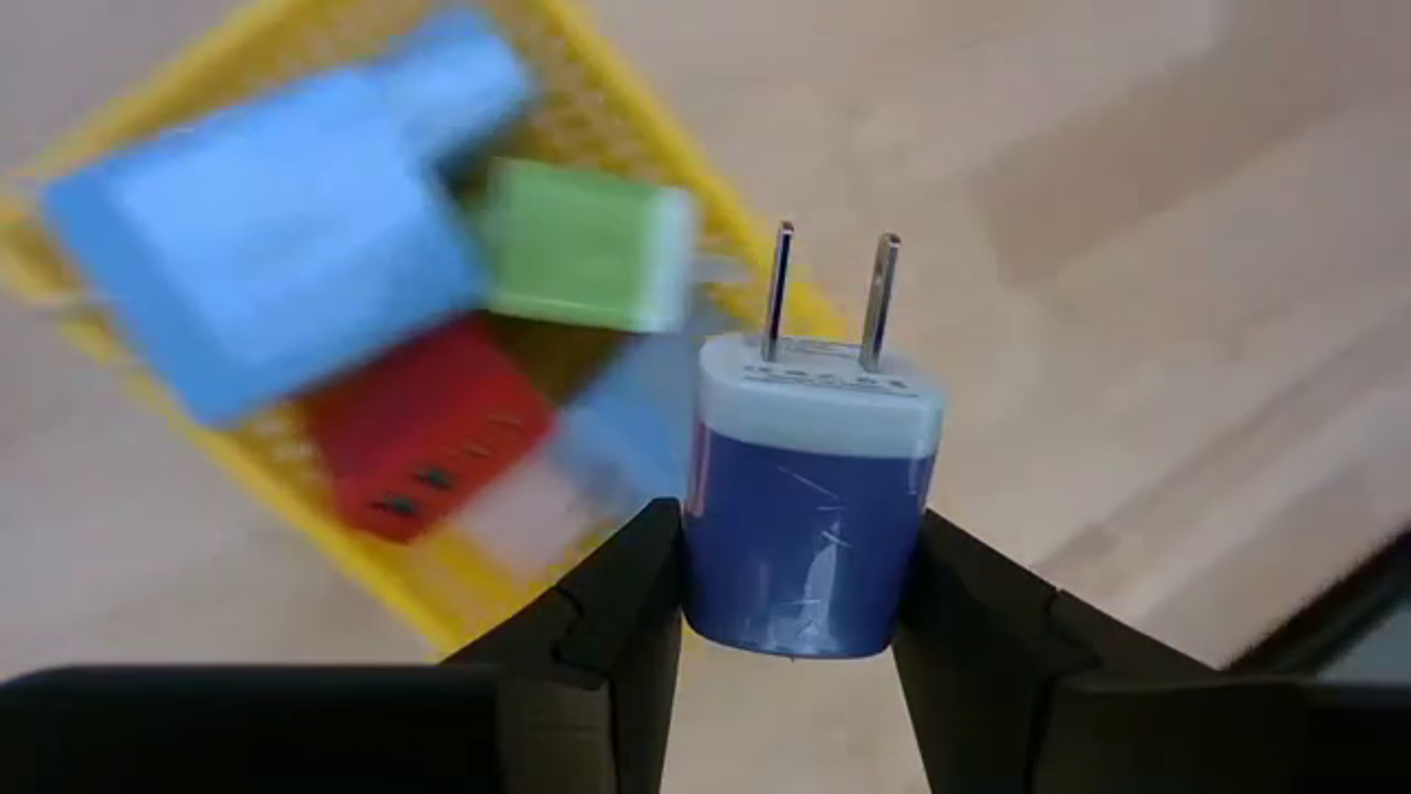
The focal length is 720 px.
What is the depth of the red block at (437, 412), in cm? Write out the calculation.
True span ≈ 4.4 cm
Endpoints: (333, 490), (511, 359)
Span in the image = √((511 − 333)² + (490 − 359)²) = 221 px
Depth = focal length × true span ÷ span in the image = 720 × 4.4 ÷ 221 = 14.3 cm
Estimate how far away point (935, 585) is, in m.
0.081
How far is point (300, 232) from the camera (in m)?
0.126
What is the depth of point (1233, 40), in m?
0.282
